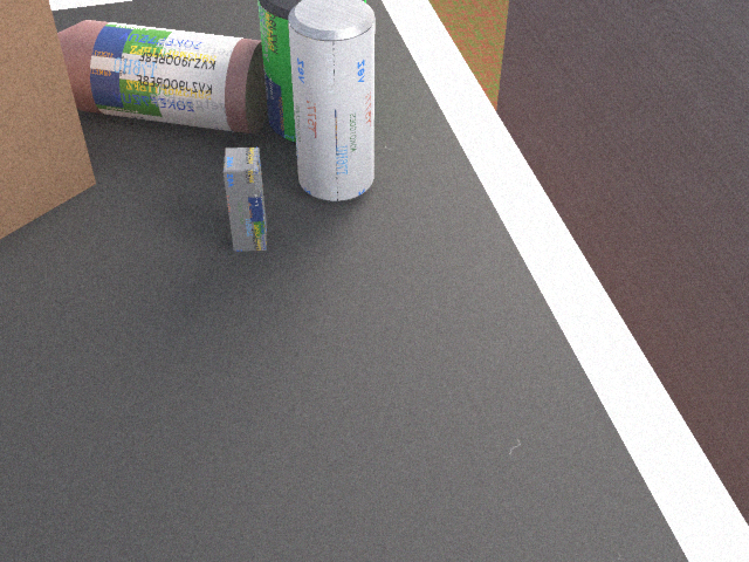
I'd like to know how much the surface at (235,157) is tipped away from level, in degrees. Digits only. 0
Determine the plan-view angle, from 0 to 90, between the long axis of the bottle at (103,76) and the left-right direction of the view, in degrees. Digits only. 12
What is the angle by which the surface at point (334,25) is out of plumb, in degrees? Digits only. 89
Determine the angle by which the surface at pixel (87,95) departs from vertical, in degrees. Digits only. 4
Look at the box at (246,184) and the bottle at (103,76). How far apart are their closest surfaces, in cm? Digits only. 8
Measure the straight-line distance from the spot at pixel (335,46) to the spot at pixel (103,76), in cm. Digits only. 20
